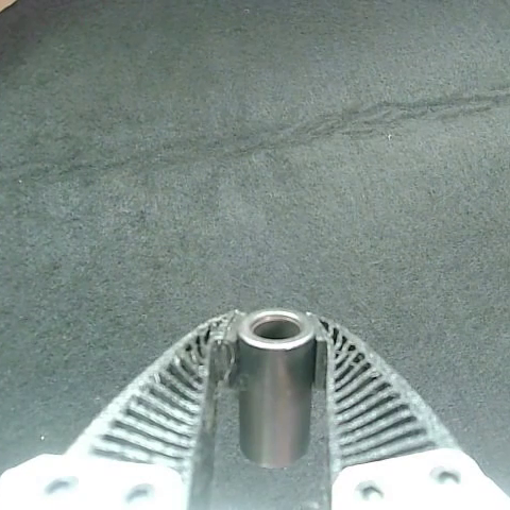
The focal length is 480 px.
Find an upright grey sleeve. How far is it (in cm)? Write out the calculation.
Location: (275, 398)
Edges: (264, 467), (277, 309)
Size in pixels = √((277 - 264)² + (467 - 309)²) = 159 px
True size ≈ 4.3 cm
Depth = focal length × true size / size in pixels = 480 × 4.3 / 159 = 13.0 cm
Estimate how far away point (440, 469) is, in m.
0.079
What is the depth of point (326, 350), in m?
0.116
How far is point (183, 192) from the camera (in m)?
0.232
